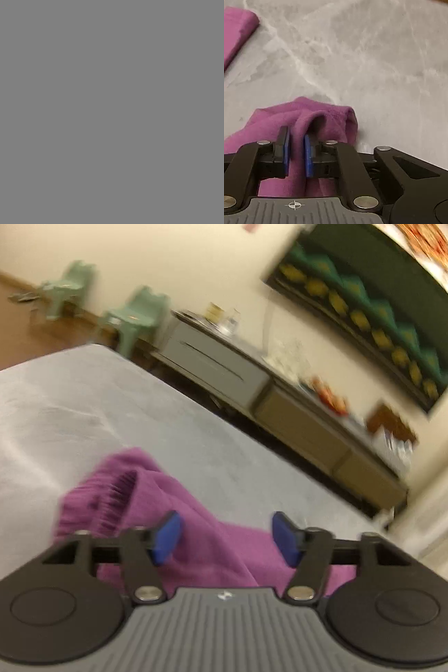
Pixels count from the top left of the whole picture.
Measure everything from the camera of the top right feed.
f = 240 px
(1) Straight-line distance, the spot at (419, 147) to the grey marble-patterned table near (405, 55)?
1: 27 cm
2: 9 cm
3: 16 cm
4: 5 cm
Solution: 2
(2) Straight-line distance, the spot at (234, 0) to the spot at (357, 85)?
1: 33 cm
2: 15 cm
Solution: 1
(3) Straight-line distance, the spot at (295, 36) to the spot at (262, 5)?
1: 18 cm
2: 12 cm
Solution: 2
(4) Straight-line distance, the spot at (430, 156) to the spot at (389, 123)?
1: 19 cm
2: 4 cm
3: 7 cm
4: 12 cm
Solution: 2
(5) What's the depth to the grey marble-patterned table near (405, 55)?
1: 21 cm
2: 45 cm
3: 31 cm
Solution: 1
